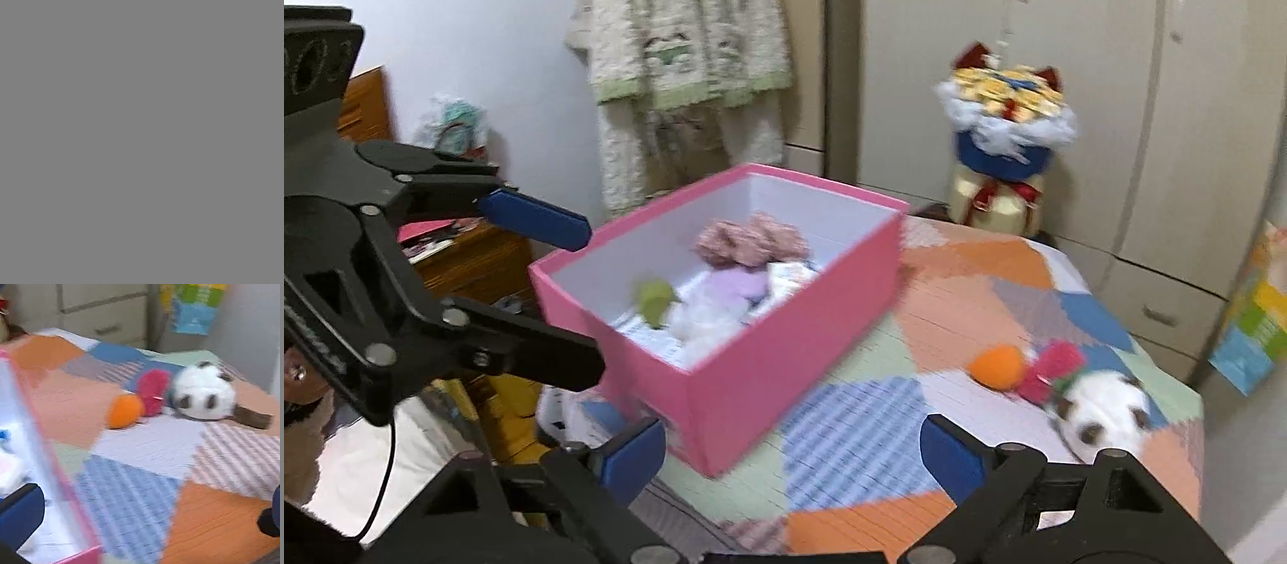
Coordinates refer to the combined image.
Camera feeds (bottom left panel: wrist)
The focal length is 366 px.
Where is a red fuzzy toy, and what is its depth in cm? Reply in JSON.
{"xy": [153, 387], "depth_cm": 48.2}
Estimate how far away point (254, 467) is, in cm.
42.8
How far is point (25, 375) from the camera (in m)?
0.54
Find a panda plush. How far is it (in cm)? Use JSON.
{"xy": [202, 394], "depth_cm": 46.5}
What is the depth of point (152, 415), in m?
0.49
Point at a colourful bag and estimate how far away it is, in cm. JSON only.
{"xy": [192, 292], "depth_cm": 90.8}
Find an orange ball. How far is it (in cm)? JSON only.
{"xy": [125, 411], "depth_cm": 46.7}
